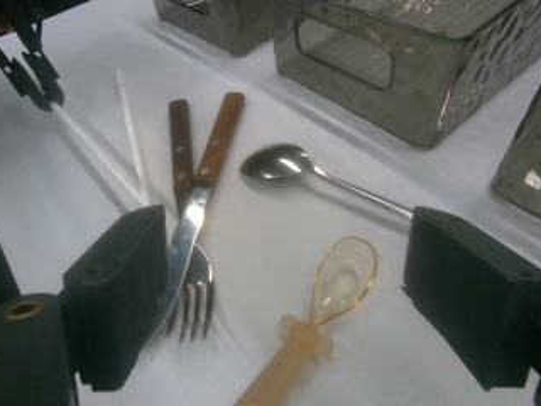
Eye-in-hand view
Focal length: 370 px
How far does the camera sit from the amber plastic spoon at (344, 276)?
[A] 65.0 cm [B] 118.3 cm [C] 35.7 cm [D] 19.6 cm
[D] 19.6 cm

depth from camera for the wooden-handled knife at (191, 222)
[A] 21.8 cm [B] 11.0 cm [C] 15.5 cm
[A] 21.8 cm

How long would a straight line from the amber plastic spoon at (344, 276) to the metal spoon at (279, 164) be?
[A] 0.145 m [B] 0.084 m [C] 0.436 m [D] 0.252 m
[B] 0.084 m

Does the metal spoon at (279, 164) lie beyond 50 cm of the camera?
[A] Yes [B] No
[B] No

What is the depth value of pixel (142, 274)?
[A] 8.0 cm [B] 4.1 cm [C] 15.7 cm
[A] 8.0 cm

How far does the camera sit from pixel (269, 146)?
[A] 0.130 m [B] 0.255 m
[B] 0.255 m

